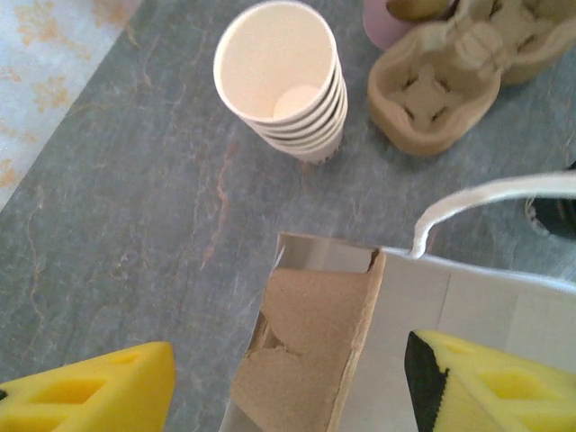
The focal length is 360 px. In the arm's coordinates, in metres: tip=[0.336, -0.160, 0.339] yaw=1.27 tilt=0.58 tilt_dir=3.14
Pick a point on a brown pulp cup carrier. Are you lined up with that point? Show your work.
Brown pulp cup carrier: at (435, 83)
Going straight down, the gripper lands at: (312, 315)
Error right in the picture ≈ 0.102 m
Error up in the picture ≈ 0.200 m
Picture right, in the arm's axes = (cos(yaw), sin(yaw)) = (cos(1.27), sin(1.27)) = (0.296, 0.955)
Picture up, in the arm's axes = (-sin(yaw), cos(yaw)) = (-0.955, 0.296)
Move = error right · picture right + error up · picture up = 0.102 · (0.296, 0.955) + 0.200 · (-0.955, 0.296) = (-0.161, 0.157) m
New position = tip + move = (0.336, -0.160) + (-0.161, 0.157) = (0.175, -0.003) m
Distance to move = √((-0.161)² + 0.157²) = 0.225 m
Lined up (within 0.02 m)? 0.225 ≥ 0.02, so no
